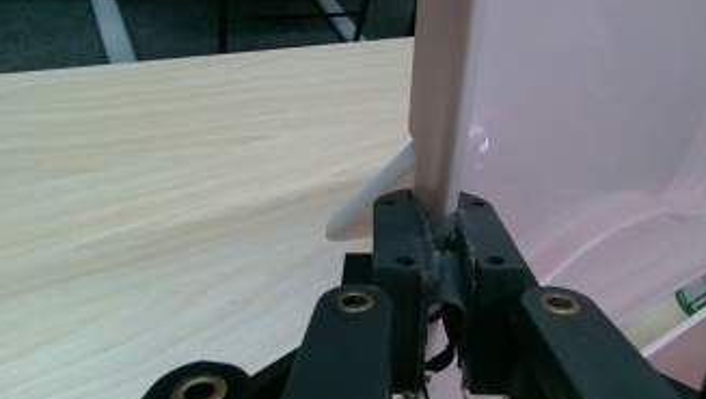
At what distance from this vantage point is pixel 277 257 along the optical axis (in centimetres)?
31.1

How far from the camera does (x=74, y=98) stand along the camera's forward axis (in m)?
0.371

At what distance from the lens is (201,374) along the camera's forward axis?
61mm

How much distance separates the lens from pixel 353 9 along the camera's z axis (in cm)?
171.8

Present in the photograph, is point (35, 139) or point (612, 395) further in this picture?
point (35, 139)

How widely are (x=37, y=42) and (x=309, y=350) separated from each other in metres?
1.614

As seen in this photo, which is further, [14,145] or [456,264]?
[14,145]

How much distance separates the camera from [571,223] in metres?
0.196

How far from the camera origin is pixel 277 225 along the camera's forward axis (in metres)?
0.327

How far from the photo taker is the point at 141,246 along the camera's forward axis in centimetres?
29.7

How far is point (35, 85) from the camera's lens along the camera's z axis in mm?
371

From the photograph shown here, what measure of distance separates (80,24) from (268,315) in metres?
1.490

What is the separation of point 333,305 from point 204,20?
1.686 metres

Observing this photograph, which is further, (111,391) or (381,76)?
(381,76)

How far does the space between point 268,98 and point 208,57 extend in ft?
0.239

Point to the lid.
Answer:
(633, 111)

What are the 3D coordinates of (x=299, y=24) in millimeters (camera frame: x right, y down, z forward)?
(-184, -610, 1661)

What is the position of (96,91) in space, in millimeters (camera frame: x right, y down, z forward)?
(-198, -84, 378)
